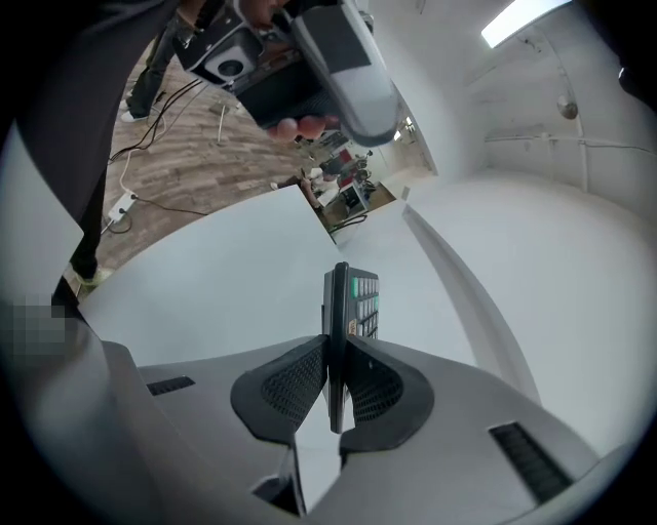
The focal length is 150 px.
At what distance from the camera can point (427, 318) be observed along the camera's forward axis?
681mm

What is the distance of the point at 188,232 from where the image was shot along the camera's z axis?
25.6 centimetres

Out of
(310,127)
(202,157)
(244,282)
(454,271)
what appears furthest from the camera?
(202,157)

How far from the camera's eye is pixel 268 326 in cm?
36.1

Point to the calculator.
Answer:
[349,297]

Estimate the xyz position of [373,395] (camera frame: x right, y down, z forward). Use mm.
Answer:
(23, 73, 67)

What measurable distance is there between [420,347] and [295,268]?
2.124ft

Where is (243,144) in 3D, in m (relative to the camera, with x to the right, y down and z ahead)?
(-0.980, -1.306, 1.354)

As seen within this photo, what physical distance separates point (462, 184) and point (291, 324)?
2059 mm

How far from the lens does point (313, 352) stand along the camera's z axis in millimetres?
83

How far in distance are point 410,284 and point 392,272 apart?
0.20 meters

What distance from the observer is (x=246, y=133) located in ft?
4.75

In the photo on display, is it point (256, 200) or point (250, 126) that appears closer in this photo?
point (256, 200)

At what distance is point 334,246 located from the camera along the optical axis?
89.4 centimetres

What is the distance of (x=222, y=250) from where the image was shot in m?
0.32

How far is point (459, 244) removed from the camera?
757 mm

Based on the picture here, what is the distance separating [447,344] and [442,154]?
2029mm
